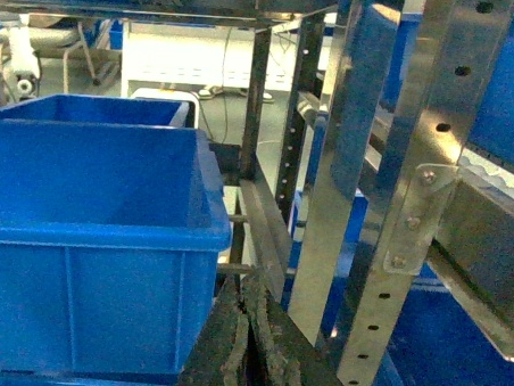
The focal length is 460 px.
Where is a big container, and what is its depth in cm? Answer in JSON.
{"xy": [64, 108], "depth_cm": 113.6}
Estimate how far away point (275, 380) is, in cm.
7.2
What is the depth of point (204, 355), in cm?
7.3
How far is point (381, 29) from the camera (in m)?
0.327
